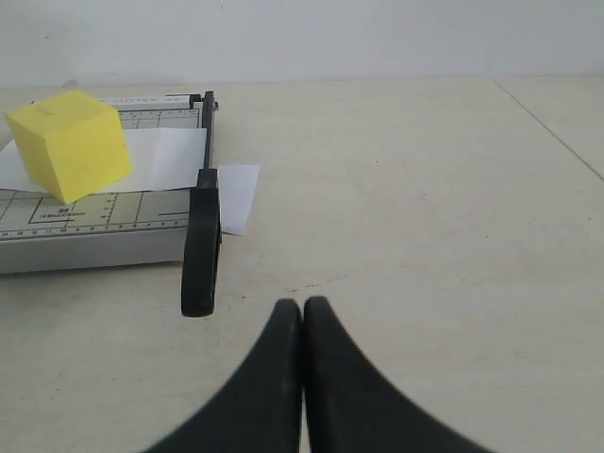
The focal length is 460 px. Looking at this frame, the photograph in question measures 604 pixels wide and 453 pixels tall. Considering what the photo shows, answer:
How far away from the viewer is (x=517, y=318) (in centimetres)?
33.2

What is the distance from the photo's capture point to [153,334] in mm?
316

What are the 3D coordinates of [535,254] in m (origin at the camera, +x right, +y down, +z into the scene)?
(0.192, 0.039, 0.383)

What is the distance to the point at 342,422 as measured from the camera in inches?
2.61

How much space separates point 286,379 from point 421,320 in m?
0.27

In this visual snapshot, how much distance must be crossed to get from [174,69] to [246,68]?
0.318 ft

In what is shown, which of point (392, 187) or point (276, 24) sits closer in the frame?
point (392, 187)

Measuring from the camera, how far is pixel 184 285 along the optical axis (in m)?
0.26

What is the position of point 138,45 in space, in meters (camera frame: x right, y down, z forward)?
(-0.209, -0.208, 0.604)

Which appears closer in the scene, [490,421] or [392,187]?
[490,421]

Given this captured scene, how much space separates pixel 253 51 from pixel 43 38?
26.0 centimetres

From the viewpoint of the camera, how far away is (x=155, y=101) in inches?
19.54

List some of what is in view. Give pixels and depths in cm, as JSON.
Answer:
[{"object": "cutter blade", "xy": [202, 242], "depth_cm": 29.3}, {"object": "white paper", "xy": [160, 159], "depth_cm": 42.1}, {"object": "yellow cube", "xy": [73, 142], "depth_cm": 34.7}]

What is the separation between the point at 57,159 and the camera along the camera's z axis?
34.2cm

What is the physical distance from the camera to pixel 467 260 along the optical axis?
378 millimetres

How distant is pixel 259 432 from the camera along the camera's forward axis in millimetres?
64

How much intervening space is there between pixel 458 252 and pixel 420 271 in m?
0.04

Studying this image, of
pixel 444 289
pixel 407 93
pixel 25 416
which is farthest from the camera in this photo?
pixel 407 93
